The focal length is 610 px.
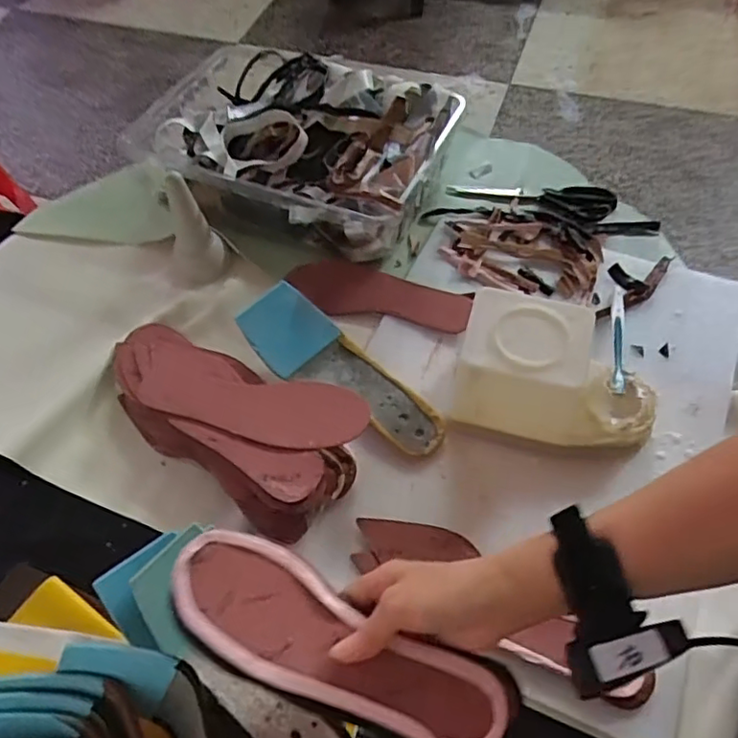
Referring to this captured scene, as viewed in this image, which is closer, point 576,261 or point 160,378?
point 160,378

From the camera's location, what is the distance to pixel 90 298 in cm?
75.7

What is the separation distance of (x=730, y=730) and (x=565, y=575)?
0.23 metres

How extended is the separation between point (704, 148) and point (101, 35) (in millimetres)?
2143

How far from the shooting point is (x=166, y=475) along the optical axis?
2.014 feet

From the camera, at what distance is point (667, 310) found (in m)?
0.69

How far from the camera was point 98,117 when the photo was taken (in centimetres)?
209.2

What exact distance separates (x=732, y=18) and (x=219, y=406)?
2.67 metres

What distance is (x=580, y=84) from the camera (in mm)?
2115

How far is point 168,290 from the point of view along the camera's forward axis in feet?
2.46

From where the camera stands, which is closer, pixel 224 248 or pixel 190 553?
pixel 190 553

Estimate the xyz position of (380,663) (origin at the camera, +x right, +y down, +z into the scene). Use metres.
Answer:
(0.007, 0.191, 0.396)

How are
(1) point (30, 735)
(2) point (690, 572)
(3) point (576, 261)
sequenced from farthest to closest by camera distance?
(3) point (576, 261)
(1) point (30, 735)
(2) point (690, 572)

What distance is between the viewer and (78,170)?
2.00 metres

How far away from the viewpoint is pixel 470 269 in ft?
2.41

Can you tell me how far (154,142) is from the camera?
0.79 meters

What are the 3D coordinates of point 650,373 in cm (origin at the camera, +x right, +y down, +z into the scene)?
(29.9, 0.5, 64.8)

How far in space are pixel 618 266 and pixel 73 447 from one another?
0.65 m

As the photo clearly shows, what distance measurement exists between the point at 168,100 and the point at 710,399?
758mm

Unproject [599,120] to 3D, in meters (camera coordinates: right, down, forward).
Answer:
(0.760, -0.820, 2.010)

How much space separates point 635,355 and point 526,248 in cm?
18.2

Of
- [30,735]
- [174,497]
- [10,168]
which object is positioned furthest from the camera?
[10,168]

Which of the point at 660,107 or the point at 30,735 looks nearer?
the point at 30,735
